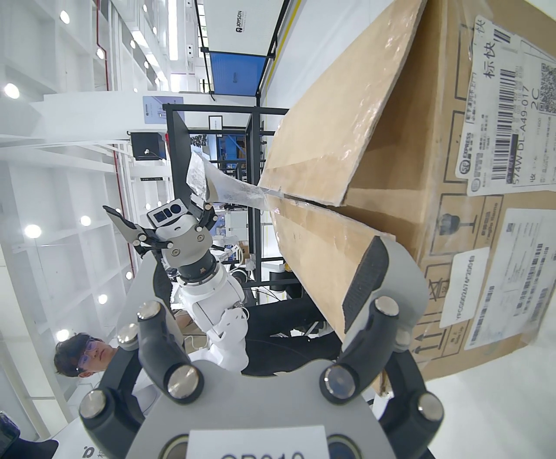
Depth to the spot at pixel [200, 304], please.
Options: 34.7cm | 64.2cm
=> 34.7cm
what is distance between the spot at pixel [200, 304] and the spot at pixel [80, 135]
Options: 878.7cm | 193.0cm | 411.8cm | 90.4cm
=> 411.8cm
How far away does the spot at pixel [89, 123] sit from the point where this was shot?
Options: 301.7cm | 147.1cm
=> 301.7cm
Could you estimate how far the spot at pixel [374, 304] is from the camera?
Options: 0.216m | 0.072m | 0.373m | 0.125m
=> 0.072m
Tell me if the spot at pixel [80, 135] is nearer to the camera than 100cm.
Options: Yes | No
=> No
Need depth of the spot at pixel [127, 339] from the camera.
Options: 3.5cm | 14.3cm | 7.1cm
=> 7.1cm
